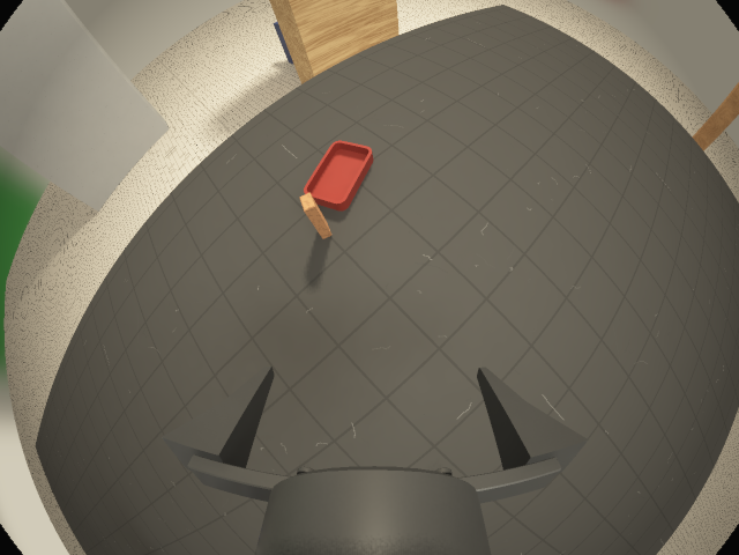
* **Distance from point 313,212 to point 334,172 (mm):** 83
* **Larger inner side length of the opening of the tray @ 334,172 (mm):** 67
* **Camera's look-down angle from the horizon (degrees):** 73
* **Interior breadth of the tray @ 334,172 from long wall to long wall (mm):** 40
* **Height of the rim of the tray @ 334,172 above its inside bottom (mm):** 11
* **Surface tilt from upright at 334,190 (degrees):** 90
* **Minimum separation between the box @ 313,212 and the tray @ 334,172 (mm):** 15
